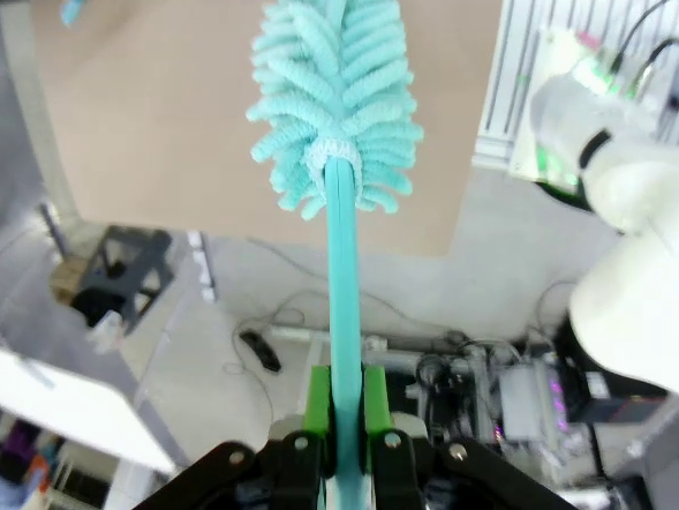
Q: how much further back is the spot at pixel [519, 247] compared to the spot at pixel [677, 245]
A: 1.33 meters
Q: how much further back is the spot at pixel [455, 340] compared to the spot at pixel [581, 232]
A: 0.50 meters
Q: how much further back is the spot at pixel [505, 456] compared to the spot at pixel [632, 20]
A: 1.26 meters
Q: What is the distance between the camera and the spot at pixel [580, 370]?
A: 1.51 meters
Q: need distance the spot at pixel [580, 370] to the spot at pixel [505, 456]
A: 0.54 meters
Q: need distance the spot at pixel [519, 247] to the spot at pixel [455, 340]
A: 0.62 meters
